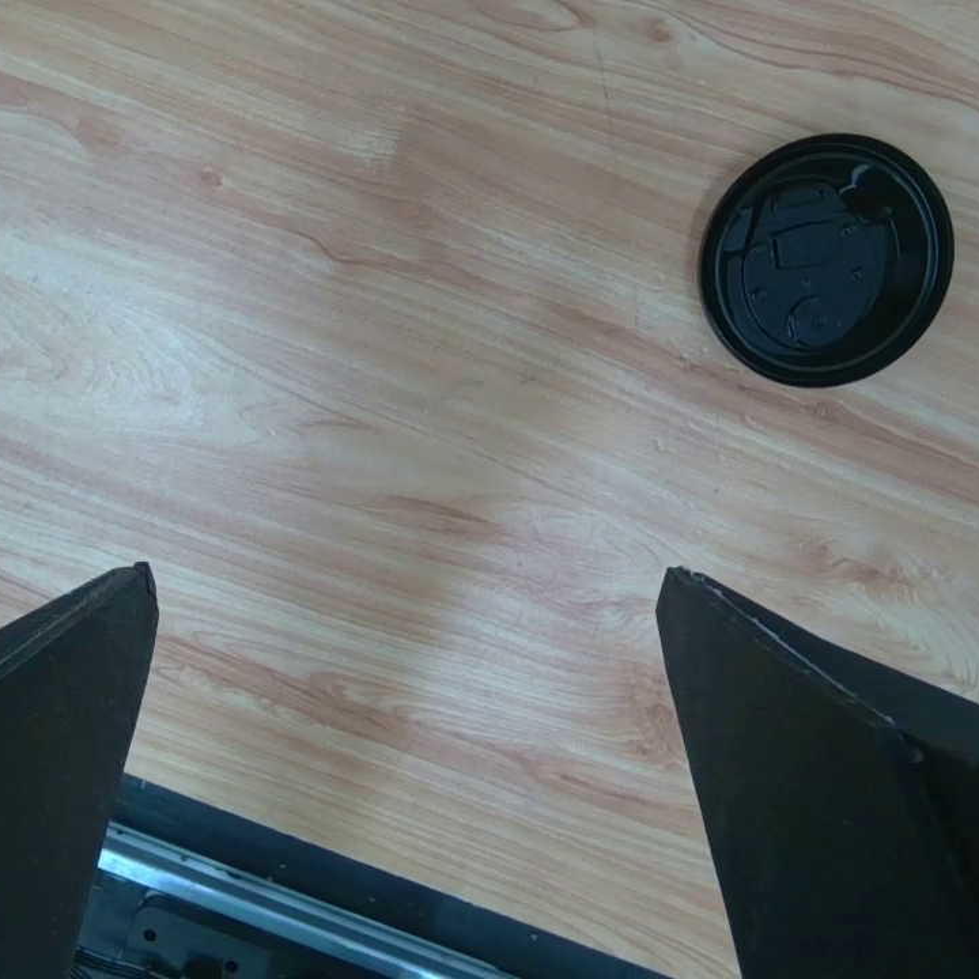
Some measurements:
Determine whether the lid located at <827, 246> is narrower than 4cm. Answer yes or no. no
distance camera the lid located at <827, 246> 32.8cm.
